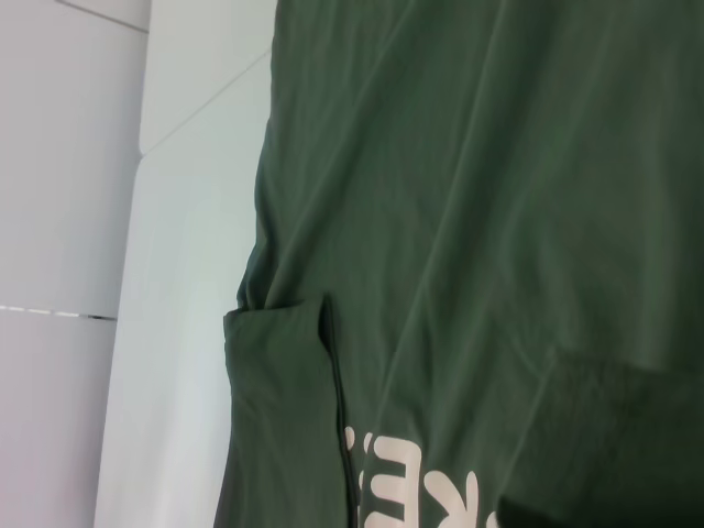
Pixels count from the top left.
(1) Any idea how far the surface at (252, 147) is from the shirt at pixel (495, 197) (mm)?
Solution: 312
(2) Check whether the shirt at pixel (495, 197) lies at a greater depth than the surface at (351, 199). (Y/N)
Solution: N.
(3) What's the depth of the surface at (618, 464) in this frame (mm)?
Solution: 242
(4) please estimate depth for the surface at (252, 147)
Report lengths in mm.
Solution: 574
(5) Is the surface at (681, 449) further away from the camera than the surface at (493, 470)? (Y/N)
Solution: N.
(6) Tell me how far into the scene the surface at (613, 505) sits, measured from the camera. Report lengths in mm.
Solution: 244
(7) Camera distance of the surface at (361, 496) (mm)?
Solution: 360
